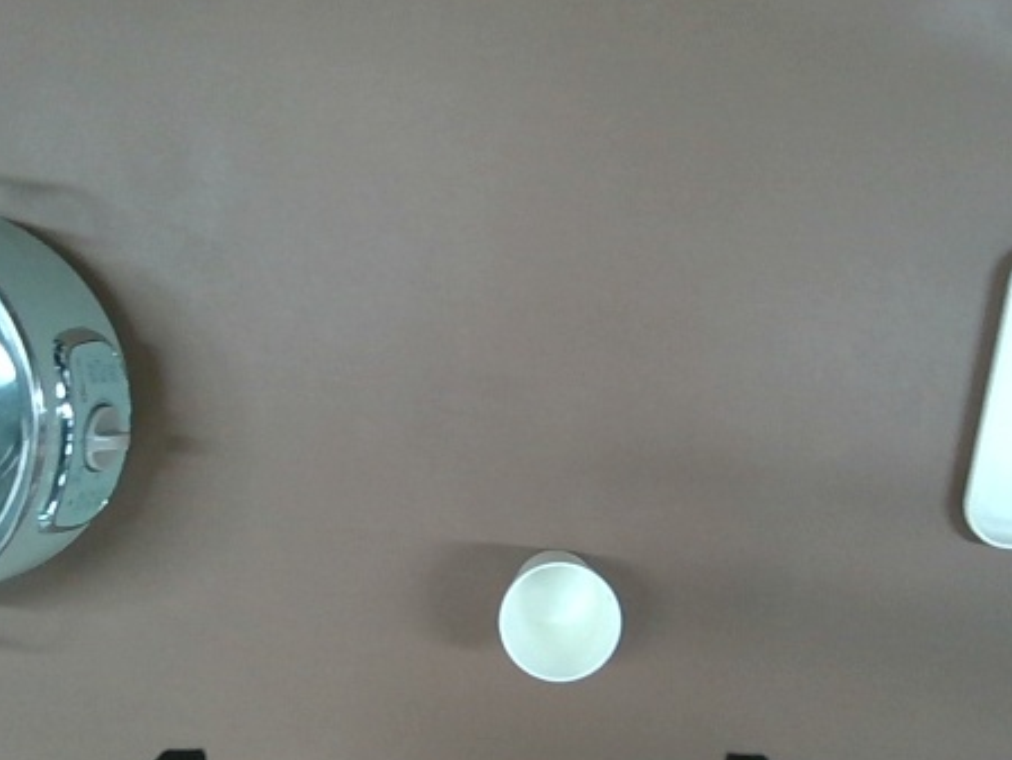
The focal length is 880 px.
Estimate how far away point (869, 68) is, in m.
0.592
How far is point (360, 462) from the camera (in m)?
0.613
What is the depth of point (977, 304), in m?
0.618
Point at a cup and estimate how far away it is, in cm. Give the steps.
Position in the image: (561, 617)
Endpoints: (533, 676), (588, 565)
Apparent size = √((588 - 533)² + (676 - 565)²) = 124 px
True size ≈ 7.8 cm
Depth = focal length × true size / apparent size = 880 × 7.8 / 124 = 55.4 cm
